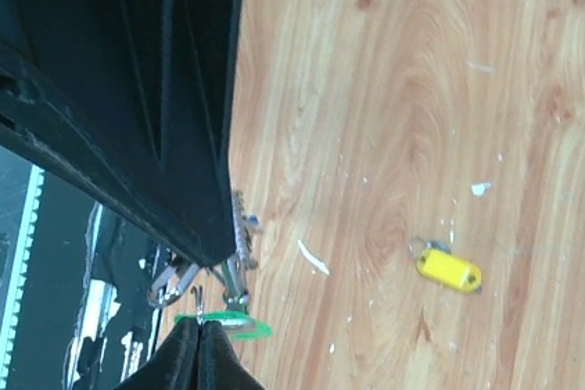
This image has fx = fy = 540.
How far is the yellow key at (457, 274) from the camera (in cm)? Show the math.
Physical size ≈ 4.9 cm
Endpoints: (419, 257), (480, 284)
Apparent size = √((480 − 419)² + (284 − 257)²) = 67 px
Depth = focal length × physical size / apparent size = 540 × 4.9 / 67 = 39.5 cm
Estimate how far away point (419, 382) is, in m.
0.412
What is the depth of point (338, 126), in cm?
42.6
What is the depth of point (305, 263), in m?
0.425
